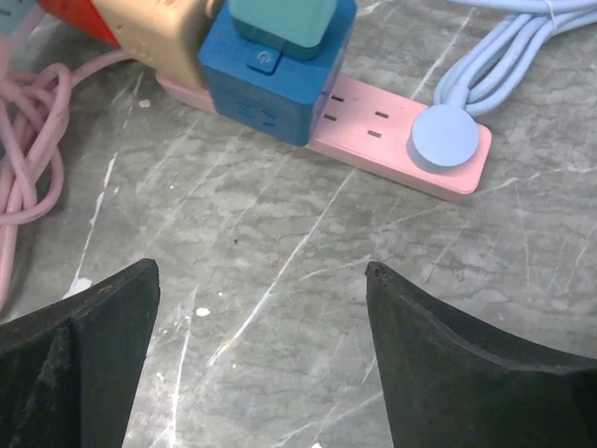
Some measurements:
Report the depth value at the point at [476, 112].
I'd estimate 0.254 m.
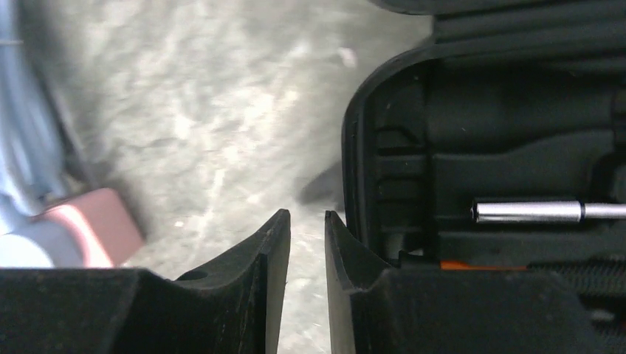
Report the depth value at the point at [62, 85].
I'd estimate 0.165 m.
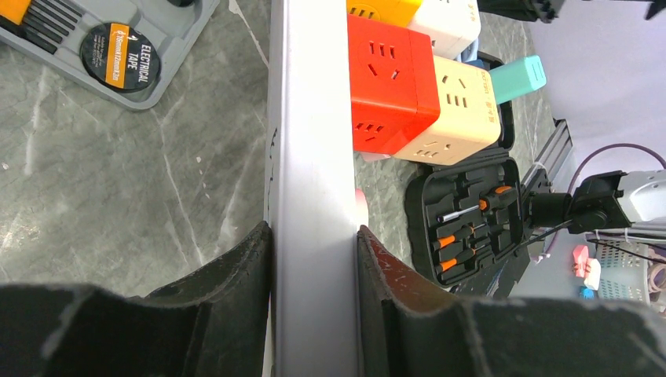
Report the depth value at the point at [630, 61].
I'd estimate 0.632 m.
